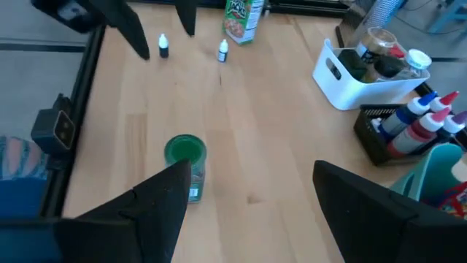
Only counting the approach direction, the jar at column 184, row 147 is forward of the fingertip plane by 5 inches.
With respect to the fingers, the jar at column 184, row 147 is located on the left.
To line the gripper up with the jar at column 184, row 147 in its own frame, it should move 2 inches left and 2 inches down.
